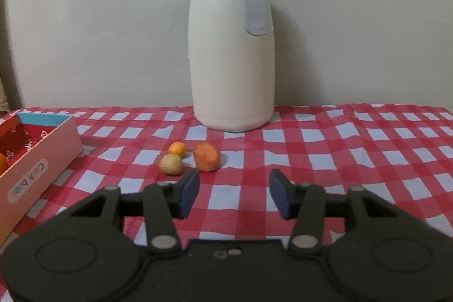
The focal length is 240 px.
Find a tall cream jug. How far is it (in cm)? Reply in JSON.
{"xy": [231, 56], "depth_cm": 30.1}
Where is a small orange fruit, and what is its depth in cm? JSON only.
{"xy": [178, 148], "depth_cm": 28.6}
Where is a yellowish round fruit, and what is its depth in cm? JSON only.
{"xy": [171, 164], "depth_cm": 25.4}
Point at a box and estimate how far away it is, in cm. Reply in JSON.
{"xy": [39, 144], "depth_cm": 21.2}
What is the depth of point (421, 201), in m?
0.188
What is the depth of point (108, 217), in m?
0.064
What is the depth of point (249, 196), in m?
0.229
